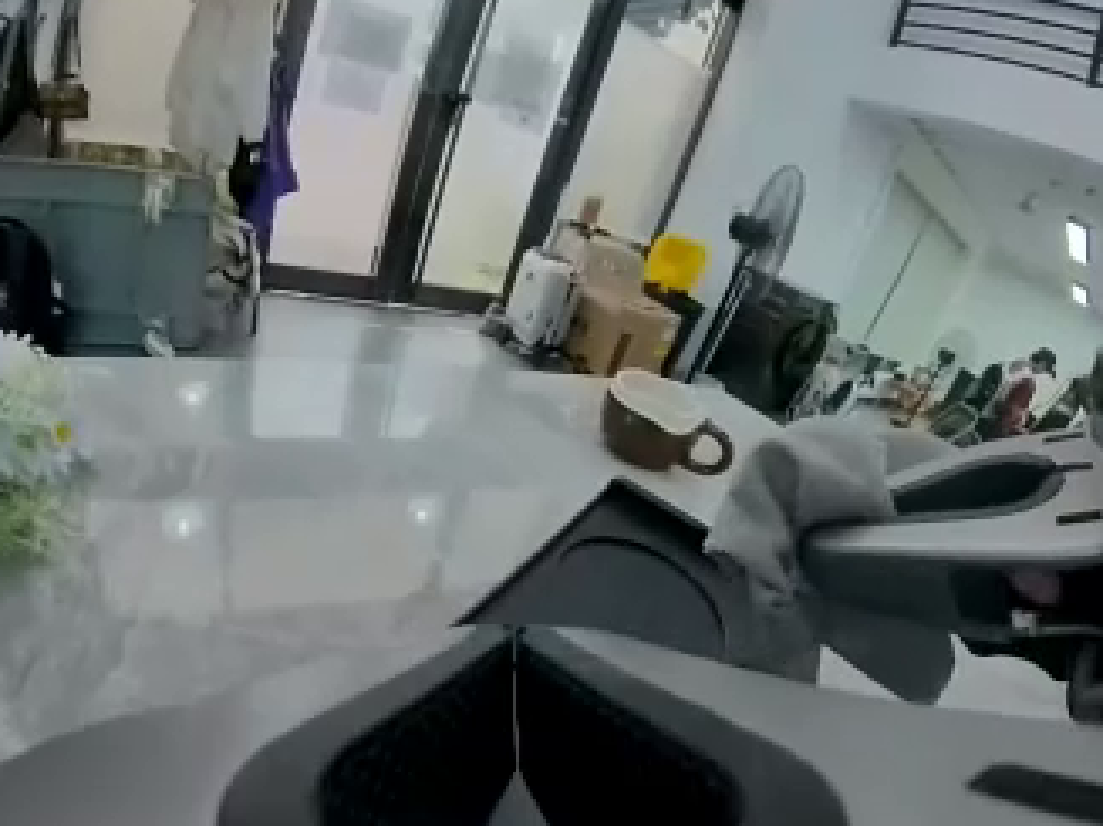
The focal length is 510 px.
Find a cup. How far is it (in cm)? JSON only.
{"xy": [656, 419], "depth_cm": 44.8}
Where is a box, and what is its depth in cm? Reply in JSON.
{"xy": [618, 328], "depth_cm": 253.7}
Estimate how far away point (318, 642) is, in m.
0.219
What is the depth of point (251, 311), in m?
2.012
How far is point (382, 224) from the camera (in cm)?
258.8
